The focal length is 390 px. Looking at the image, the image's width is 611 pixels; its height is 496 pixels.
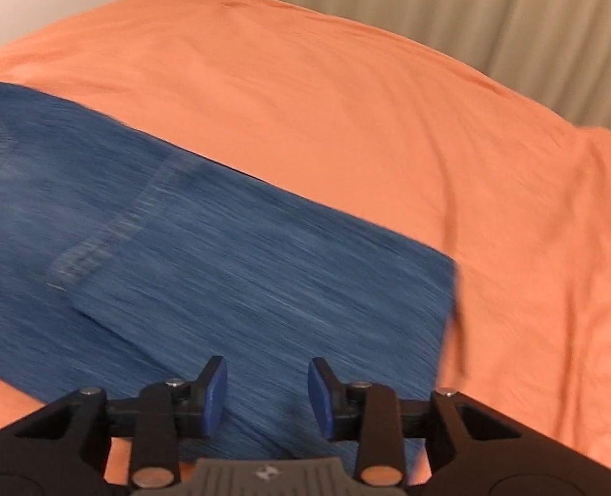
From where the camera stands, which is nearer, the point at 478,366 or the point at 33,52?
the point at 478,366

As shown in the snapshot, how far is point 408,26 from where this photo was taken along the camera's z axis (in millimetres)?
1185

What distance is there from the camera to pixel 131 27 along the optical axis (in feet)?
1.937

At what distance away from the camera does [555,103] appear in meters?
1.128

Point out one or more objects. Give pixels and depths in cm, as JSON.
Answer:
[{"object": "orange bedsheet", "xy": [377, 96], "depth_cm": 52.8}]

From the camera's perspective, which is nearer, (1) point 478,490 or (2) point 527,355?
(1) point 478,490

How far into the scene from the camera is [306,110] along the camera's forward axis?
45.9cm

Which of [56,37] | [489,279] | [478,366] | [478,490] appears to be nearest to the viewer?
[478,490]

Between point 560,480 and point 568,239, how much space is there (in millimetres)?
424

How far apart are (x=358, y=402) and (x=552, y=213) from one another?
447 mm

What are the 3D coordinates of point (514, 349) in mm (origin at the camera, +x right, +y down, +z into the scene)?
(167, 76, 267)

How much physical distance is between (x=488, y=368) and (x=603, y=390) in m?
0.139

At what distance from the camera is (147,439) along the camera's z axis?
0.211 feet

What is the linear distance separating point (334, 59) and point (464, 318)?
19.93 inches

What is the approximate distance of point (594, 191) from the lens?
462mm

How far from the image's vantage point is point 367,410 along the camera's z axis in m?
0.082

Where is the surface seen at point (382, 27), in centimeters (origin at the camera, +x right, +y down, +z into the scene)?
(28.6, -79.8, 121.9)

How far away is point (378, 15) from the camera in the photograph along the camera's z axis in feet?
3.935
